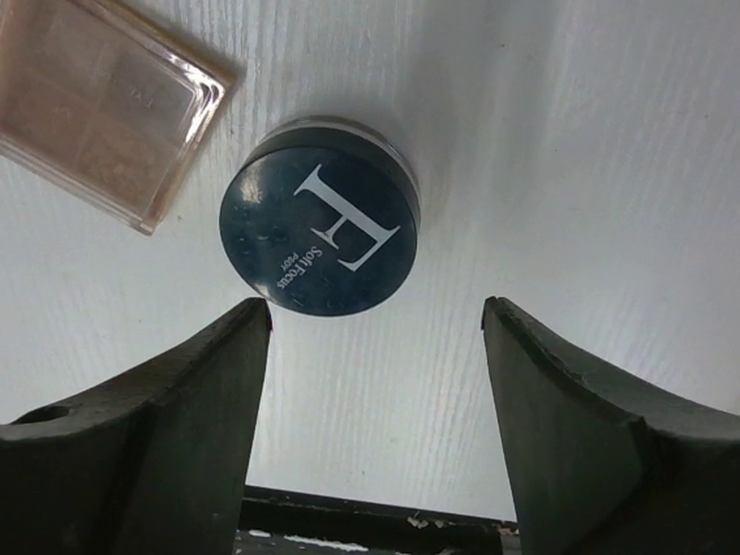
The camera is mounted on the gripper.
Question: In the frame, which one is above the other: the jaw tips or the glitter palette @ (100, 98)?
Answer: the glitter palette @ (100, 98)

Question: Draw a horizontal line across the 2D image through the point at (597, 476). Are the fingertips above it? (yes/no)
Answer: yes

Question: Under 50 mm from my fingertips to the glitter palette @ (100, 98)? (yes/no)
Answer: no

